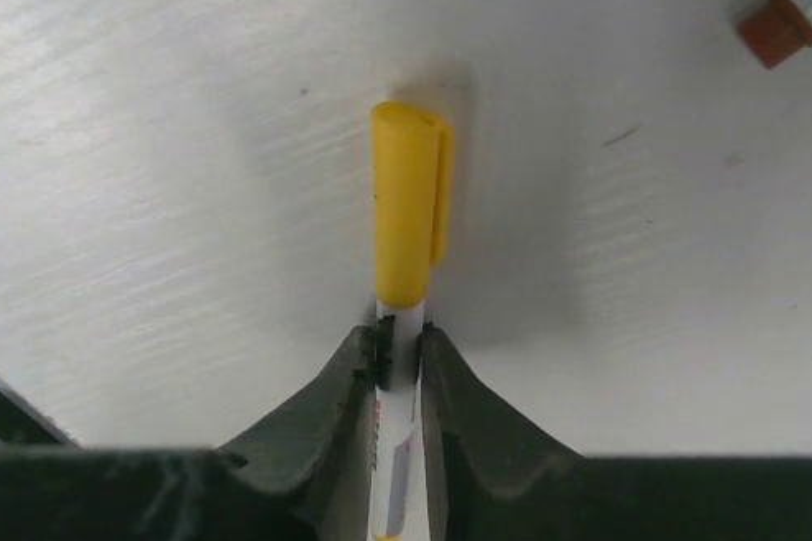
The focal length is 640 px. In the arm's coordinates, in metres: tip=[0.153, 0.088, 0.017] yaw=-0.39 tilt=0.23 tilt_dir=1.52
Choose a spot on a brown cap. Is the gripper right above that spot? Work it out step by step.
Brown cap: at (770, 32)
Going straight down, the gripper lands at: (399, 338)
Gap right in the image: about 0.058 m
Gap up in the image: about 0.076 m
Image right, in the arm's axes = (cos(yaw), sin(yaw)) = (cos(-0.39), sin(-0.39)) = (0.925, -0.380)
Image up, in the arm's axes = (-sin(yaw), cos(yaw)) = (0.380, 0.925)
Move = gap right * image right + gap up * image up = 0.058 * (0.925, -0.380) + 0.076 * (0.380, 0.925) = (0.083, 0.048) m
New position = tip + move = (0.153, 0.088) + (0.083, 0.048) = (0.236, 0.136) m
Length of the move = sqrt(0.083^2 + 0.048^2) = 0.096 m
Lined up (within 0.02 m)? 0.096 >= 0.02, so no
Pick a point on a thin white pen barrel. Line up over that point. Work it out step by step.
Thin white pen barrel: at (396, 388)
Going straight down, the gripper lands at: (399, 338)
Gap right in the image: about 0.000 m
Gap up in the image: about -0.009 m
Image right, in the arm's axes = (cos(yaw), sin(yaw)) = (cos(-0.39), sin(-0.39)) = (0.925, -0.380)
Image up, in the arm's axes = (-sin(yaw), cos(yaw)) = (0.380, 0.925)
Move = gap right * image right + gap up * image up = 0.000 * (0.925, -0.380) + (-0.009) * (0.380, 0.925) = (-0.003, -0.008) m
New position = tip + move = (0.153, 0.088) + (-0.003, -0.008) = (0.150, 0.080) m
Length of the move = sqrt((-0.003)^2 + (-0.008)^2) = 0.009 m
Lined up already (within 0.02 m)? 0.009 < 0.02, so yes
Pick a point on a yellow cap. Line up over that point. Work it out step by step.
Yellow cap: at (411, 135)
Going straight down, the gripper lands at: (399, 338)
Gap right in the image: about 0.004 m
Gap up in the image: about 0.057 m
Image right, in the arm's axes = (cos(yaw), sin(yaw)) = (cos(-0.39), sin(-0.39)) = (0.925, -0.380)
Image up, in the arm's axes = (-sin(yaw), cos(yaw)) = (0.380, 0.925)
Move = gap right * image right + gap up * image up = 0.004 * (0.925, -0.380) + 0.057 * (0.380, 0.925) = (0.025, 0.051) m
New position = tip + move = (0.153, 0.088) + (0.025, 0.051) = (0.178, 0.139) m
Length of the move = sqrt(0.025^2 + 0.051^2) = 0.057 m
Lined up already (within 0.02 m)? 0.057 >= 0.02, so no
